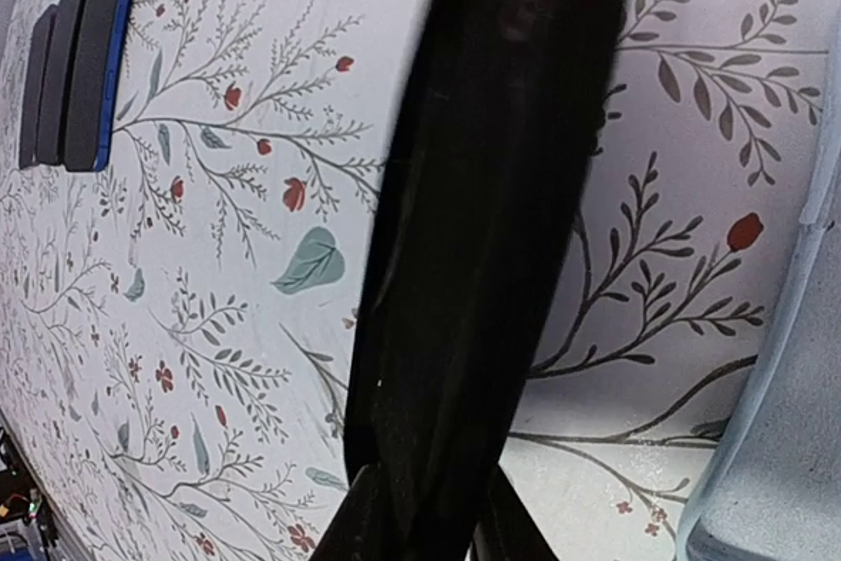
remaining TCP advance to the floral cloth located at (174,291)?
About 11 centimetres along the axis.
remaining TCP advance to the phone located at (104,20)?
About 21 centimetres along the axis.
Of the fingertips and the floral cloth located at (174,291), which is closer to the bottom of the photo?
The fingertips are nearer the bottom of the photo than the floral cloth located at (174,291).
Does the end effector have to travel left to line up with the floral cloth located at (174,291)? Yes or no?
Yes
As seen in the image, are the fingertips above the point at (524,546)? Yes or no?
Yes.
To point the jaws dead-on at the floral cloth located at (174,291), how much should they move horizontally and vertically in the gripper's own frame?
Move 11 centimetres to the left and 2 centimetres down.
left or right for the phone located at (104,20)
The phone located at (104,20)? left.
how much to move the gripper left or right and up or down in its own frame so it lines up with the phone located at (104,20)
In the tool frame, pointing the fingers straight at the phone located at (104,20) calls for a shift of 20 centimetres to the left and 11 centimetres up.
